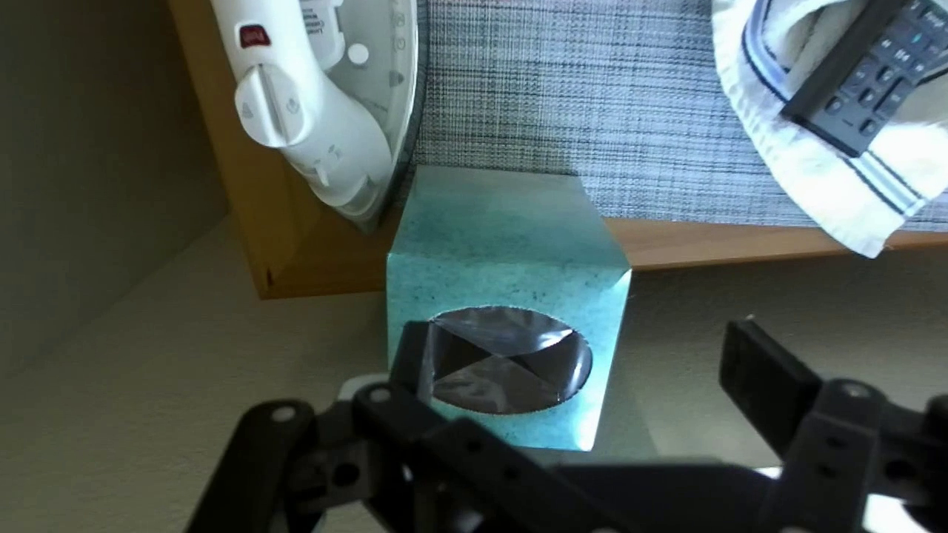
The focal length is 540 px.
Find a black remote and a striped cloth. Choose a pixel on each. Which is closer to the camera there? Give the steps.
Black remote: pixel (890, 50), depth ~ 27.9 cm
Striped cloth: pixel (574, 86), depth ~ 33.5 cm
Compare the depths: 27.9 < 33.5
Answer: black remote
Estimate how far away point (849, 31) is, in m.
0.289
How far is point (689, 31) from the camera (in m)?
0.320
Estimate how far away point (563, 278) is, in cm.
24.2
